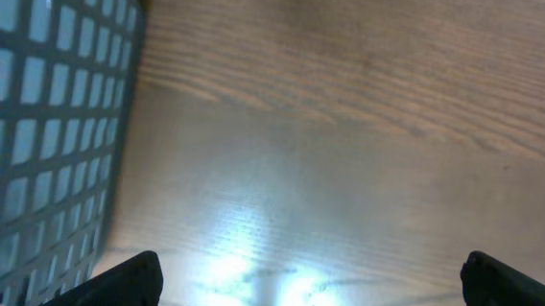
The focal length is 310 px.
Tell me whether the grey lattice basket at (71, 26) is above or below the gripper axis in the wrist view, and how far. Roughly is fine. Answer: 62 mm up.
Estimate the left/right move needed to align the gripper with the grey lattice basket at (71, 26). Roughly is fine. Answer: Estimate: 161 mm left.
What's the approach-axis offset to the grey lattice basket at (71, 26) from the fingertips? Roughly is fine. Answer: Still 157 mm.
